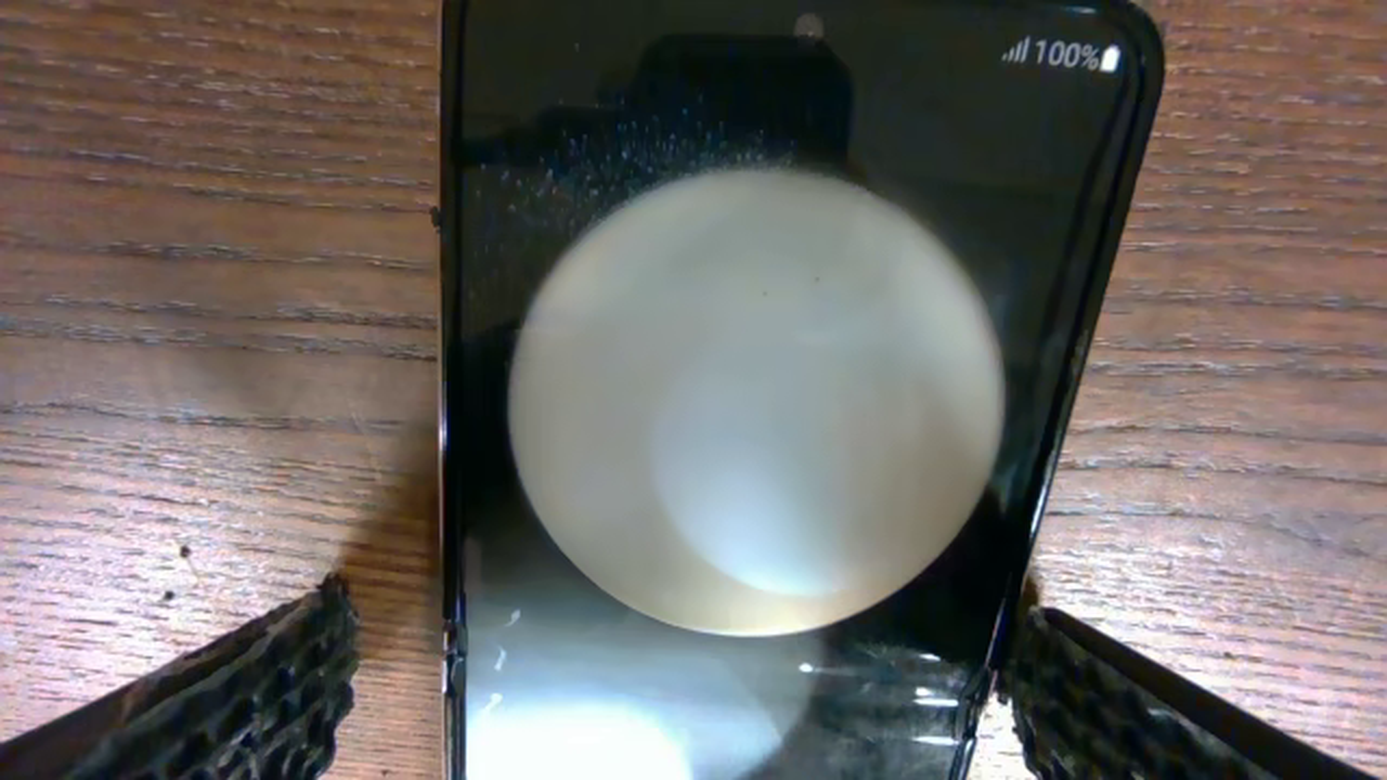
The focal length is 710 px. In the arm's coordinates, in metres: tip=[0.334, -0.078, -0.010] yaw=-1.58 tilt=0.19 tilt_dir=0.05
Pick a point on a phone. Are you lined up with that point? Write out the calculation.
Phone: at (757, 410)
Going straight down, the gripper lands at: (687, 639)
Error right in the picture: about 0.008 m
Error up in the picture: about 0.034 m
Picture right, in the arm's axes = (cos(yaw), sin(yaw)) = (cos(-1.58), sin(-1.58)) = (-0.009, -1.000)
Picture up, in the arm's axes = (-sin(yaw), cos(yaw)) = (1.000, -0.009)
Move = error right * picture right + error up * picture up = 0.008 * (-0.009, -1.000) + 0.034 * (1.000, -0.009) = (0.034, -0.008) m
Goal = tip + move = (0.334, -0.078) + (0.034, -0.008) = (0.368, -0.086) m
Length of the move = sqrt(0.034^2 + (-0.008)^2) = 0.035 m
Lined up (within 0.02 m)? 0.035 >= 0.02, so no
